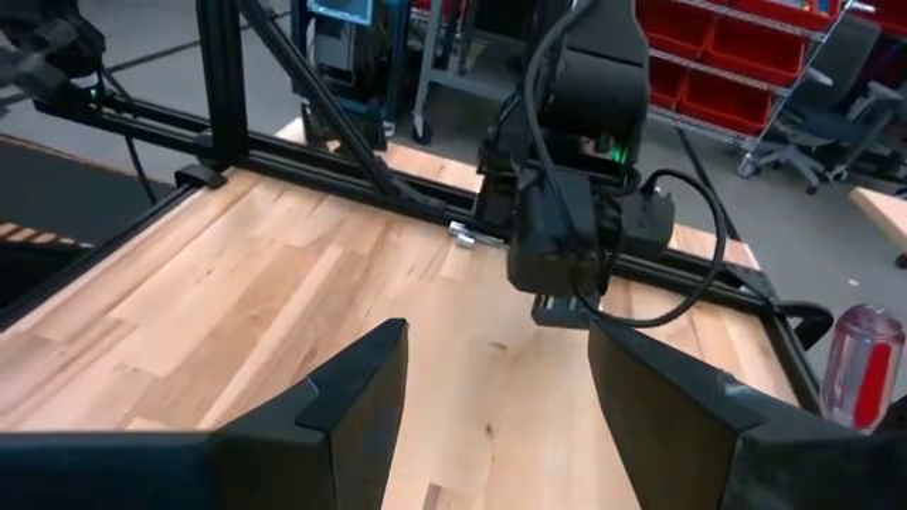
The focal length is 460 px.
Which side of the fingers is the red screwdriver handle @ (865, 360) on, and how far over?
A. left: 20.0 cm B. right: 20.0 cm
Answer: B
Along the approach direction, how far is the red screwdriver handle @ (865, 360) past the fingertips?
A. 10.4 cm B. 17.5 cm
Answer: A
Please tell me if, in the camera image, the end effector must shift up or down to be aimed at the red screwdriver handle @ (865, 360).
A. down B. up
Answer: A
